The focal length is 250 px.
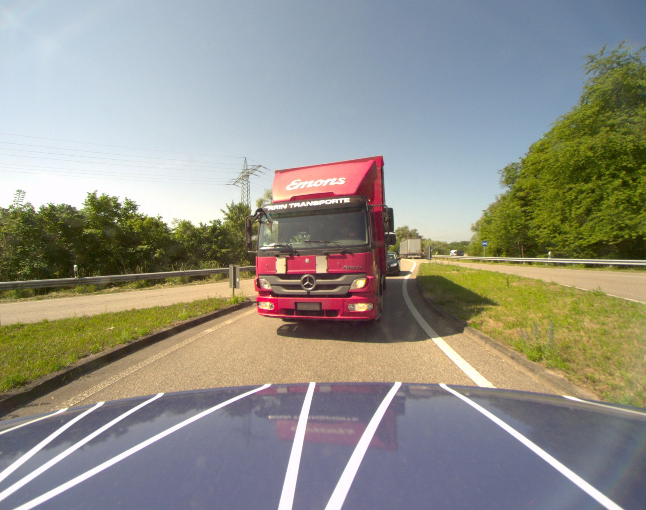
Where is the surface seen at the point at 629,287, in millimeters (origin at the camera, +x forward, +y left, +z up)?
(9823, -11246, -1210)

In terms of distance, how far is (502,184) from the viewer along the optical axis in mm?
49619

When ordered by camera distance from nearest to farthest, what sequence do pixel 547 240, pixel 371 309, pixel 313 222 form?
pixel 371 309, pixel 313 222, pixel 547 240

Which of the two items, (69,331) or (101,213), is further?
(101,213)

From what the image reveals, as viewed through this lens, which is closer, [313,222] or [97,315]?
[313,222]

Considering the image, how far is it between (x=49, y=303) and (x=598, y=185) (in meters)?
35.9

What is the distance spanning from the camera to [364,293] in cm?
405

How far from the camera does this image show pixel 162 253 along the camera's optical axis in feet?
59.5

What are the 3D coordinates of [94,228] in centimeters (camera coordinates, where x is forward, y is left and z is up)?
(1618, 1524, 179)

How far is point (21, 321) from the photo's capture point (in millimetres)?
6888

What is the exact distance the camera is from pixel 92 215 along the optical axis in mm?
15188

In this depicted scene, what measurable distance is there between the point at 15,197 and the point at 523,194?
45311 mm

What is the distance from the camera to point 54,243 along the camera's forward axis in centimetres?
1554

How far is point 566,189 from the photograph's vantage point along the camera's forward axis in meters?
24.8

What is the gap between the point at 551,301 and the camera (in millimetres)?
6876

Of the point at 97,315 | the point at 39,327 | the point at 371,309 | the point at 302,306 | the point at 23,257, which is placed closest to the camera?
the point at 371,309

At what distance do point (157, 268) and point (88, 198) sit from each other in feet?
21.4

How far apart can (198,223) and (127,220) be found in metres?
7.56

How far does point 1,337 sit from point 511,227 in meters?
39.9

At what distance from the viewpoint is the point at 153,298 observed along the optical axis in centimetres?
1005

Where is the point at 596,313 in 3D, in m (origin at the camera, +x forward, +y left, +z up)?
(5.77, -5.93, -1.28)

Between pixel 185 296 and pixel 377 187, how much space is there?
352 inches

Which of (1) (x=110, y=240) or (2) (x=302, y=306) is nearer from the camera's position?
(2) (x=302, y=306)
